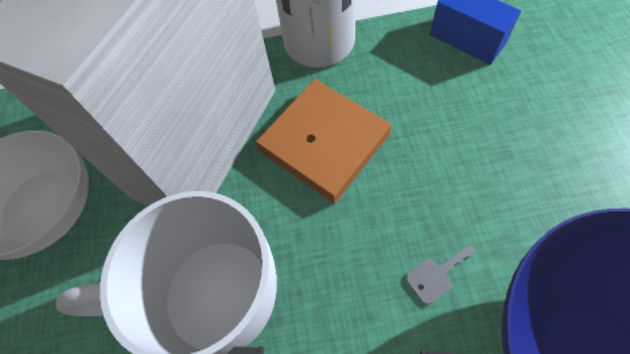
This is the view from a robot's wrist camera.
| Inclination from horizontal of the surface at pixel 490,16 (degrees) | 1 |
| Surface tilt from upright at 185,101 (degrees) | 0 |
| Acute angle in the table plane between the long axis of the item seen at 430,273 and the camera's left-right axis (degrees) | 33 |
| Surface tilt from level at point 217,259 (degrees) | 0 |
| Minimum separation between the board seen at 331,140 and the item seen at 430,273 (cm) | 7.2 |
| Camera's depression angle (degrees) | 65 |
